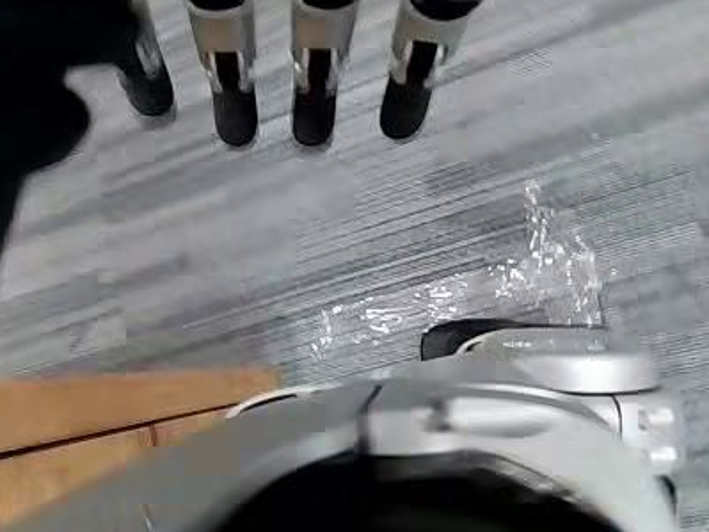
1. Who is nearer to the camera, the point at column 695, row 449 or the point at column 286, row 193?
the point at column 695, row 449
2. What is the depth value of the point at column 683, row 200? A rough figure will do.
675 mm
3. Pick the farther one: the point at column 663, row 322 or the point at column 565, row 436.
the point at column 663, row 322
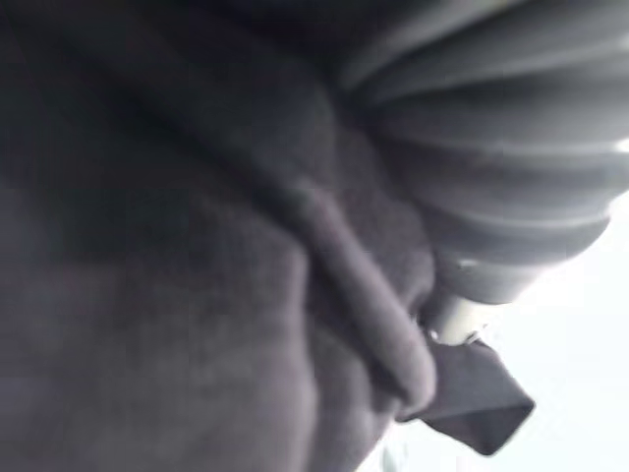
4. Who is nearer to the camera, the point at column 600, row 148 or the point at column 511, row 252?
the point at column 600, row 148
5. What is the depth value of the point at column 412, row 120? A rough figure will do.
75 mm
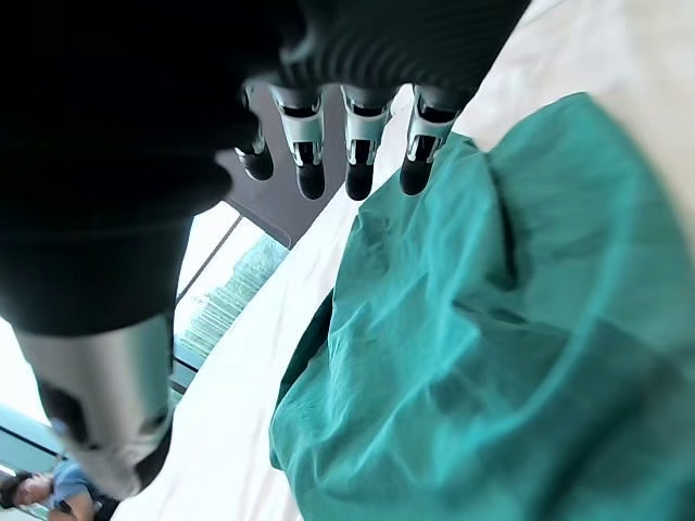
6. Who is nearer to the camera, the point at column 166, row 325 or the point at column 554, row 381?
the point at column 166, row 325
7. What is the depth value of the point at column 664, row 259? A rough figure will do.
144 mm
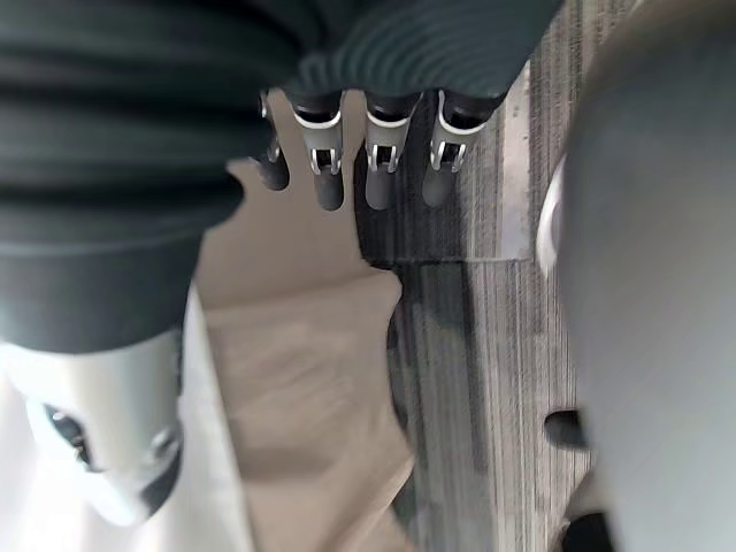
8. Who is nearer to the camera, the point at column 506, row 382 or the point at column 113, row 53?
the point at column 113, row 53
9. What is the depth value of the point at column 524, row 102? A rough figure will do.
508 mm
